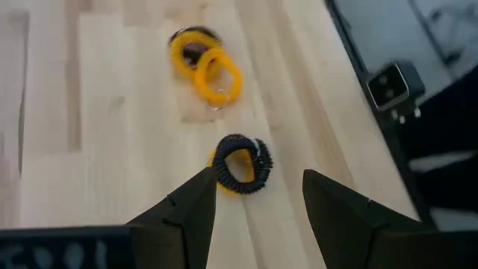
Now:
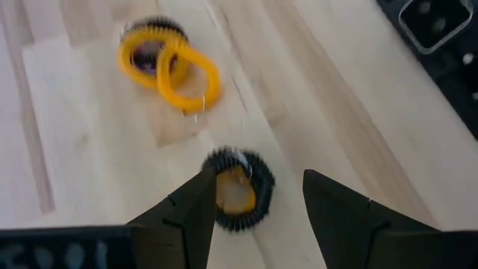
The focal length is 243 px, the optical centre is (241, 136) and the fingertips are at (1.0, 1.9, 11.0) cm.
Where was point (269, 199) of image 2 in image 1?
[266, 177]
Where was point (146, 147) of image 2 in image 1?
[171, 121]
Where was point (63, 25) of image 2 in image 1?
[120, 7]
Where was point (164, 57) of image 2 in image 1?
[206, 58]
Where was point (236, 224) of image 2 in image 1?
[239, 189]
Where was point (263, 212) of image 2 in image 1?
[261, 184]
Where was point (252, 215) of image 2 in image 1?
[252, 184]
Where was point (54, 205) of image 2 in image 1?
[81, 146]
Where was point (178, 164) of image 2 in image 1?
[196, 140]
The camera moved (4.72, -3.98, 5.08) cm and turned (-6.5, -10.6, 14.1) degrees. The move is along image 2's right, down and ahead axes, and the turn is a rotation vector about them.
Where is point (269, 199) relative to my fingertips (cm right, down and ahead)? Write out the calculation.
In image 1: (266, 177)
Lens distortion: small
Corrected for the turn = (266, 177) rotated by (6.5, 10.6, -14.1) degrees = (318, 137)
Parallax in y = 137 - 199 = -62 px
Pixels from centre = 137 - 136 = 1 px
Depth = (focal length × move down - pixels from centre × move ahead) / parallax = (243 × (-3.98) - 1 × 5.08) / (-62) = (-967.14 - 5.08) / (-62) = -972.22 / (-62) = 15.7 cm
Right of the camera = (x - centre x) × depth / focal length = (269 - 241) × 15.7 / 243 = 1.8 cm
Down from the camera = (y - centre y) × depth / focal length = (199 - 136) × 15.7 / 243 = 4.1 cm
From the fingertips = (right, down, depth) - fingertips = (1.8, 4.1, 15.7) - (1.0, 1.9, 11.0) = (0.8, 2.2, 4.7) cm
Between the fingers? no
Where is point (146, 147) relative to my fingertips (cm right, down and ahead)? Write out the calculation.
In image 1: (171, 121)
Lens distortion: small
Corrected for the turn = (171, 121) rotated by (6.5, 10.6, -14.1) degrees = (212, 106)
Parallax in x = 212 - 146 = 66 px
Pixels from centre = 212 - 241 = -29 px
Depth = (focal length × move right - pixels from centre × move ahead) / parallax = (243 × 4.72 - (-29) × 5.08) / 66 = (1146.96 - (-147.32)) / 66 = 1294.28 / 66 = 19.6 cm
Right of the camera = (x - centre x) × depth / focal length = (146 - 241) × 19.6 / 243 = -7.7 cm
Down from the camera = (y - centre y) × depth / focal length = (147 - 136) × 19.6 / 243 = 0.9 cm
From the fingertips = (right, down, depth) - fingertips = (-7.7, 0.9, 19.6) - (1.0, 1.9, 11.0) = (-8.7, -1.0, 8.6) cm
Between the fingers? no
